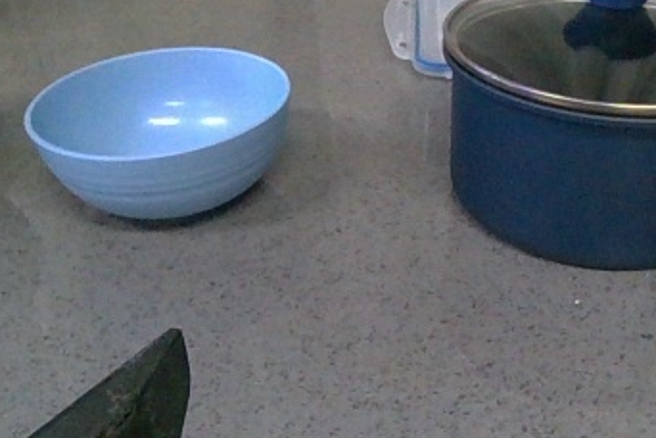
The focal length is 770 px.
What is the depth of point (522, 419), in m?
0.286
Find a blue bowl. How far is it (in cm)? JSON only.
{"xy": [160, 133], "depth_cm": 45.4}
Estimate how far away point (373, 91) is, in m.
0.542
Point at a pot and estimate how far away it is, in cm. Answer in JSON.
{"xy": [595, 121], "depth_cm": 31.7}
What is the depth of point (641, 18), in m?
0.377
